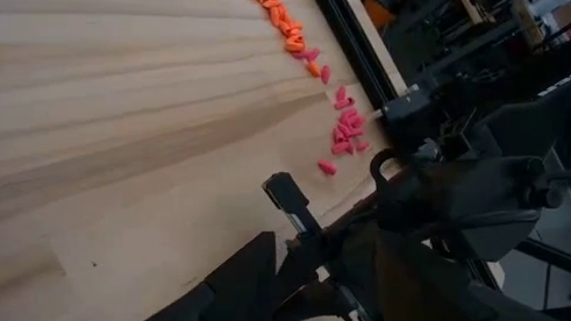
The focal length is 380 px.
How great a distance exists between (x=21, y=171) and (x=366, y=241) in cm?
23.4

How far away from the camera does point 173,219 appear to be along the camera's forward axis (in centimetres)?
30.0

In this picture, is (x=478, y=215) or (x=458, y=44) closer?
(x=478, y=215)

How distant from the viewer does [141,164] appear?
300 millimetres

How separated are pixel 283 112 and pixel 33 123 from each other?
0.850 ft

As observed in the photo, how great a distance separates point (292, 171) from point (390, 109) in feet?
0.865

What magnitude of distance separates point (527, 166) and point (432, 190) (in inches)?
2.48

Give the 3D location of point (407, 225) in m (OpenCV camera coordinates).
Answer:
(0.087, 0.046, 0.263)

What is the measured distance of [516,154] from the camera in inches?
11.99

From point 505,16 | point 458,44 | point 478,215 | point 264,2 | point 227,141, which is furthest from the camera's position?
point 458,44

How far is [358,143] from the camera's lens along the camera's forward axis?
1.784ft

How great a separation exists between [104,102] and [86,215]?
9.3cm

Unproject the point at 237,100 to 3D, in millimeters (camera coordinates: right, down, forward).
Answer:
(-50, -63, 405)

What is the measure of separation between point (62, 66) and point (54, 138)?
0.200 feet

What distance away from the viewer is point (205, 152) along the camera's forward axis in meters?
0.348

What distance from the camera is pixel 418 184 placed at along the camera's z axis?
268mm

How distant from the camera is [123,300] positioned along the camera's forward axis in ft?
0.821

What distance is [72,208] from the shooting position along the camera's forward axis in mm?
252

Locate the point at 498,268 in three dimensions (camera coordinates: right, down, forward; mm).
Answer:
(412, 208, 706)

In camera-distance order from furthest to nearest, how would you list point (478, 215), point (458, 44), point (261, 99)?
point (458, 44)
point (261, 99)
point (478, 215)

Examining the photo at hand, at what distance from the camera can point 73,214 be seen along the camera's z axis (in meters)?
0.251

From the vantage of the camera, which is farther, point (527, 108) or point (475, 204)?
point (527, 108)

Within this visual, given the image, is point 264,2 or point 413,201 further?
point 264,2
